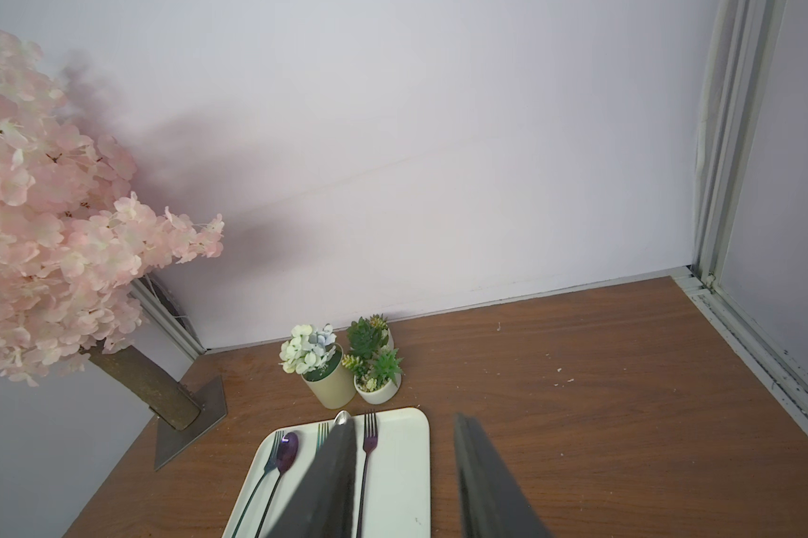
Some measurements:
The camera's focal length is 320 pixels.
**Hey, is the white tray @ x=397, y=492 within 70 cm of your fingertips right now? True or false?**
true

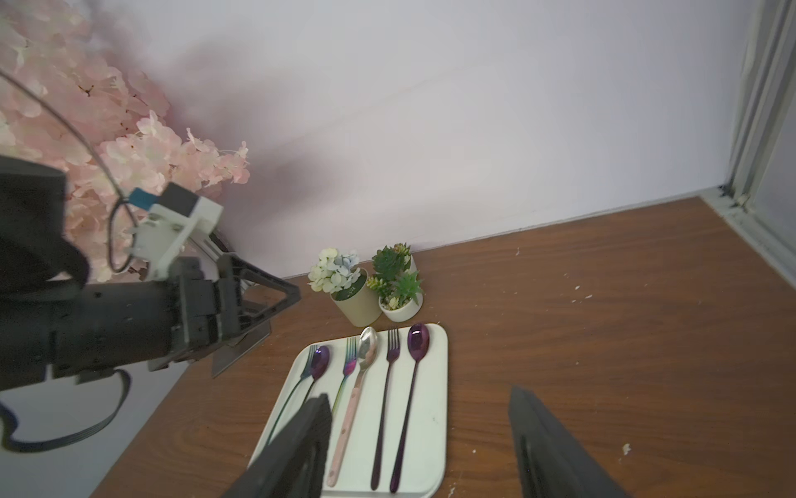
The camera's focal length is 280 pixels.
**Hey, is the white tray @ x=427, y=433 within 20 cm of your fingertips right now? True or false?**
false

